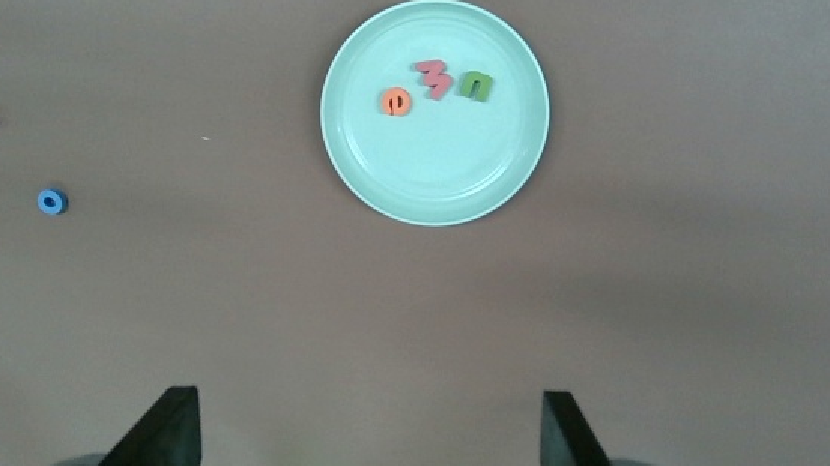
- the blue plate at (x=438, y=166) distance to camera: 53.7 centimeters.
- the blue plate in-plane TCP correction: Right 3.6 centimeters, up 4.0 centimeters.
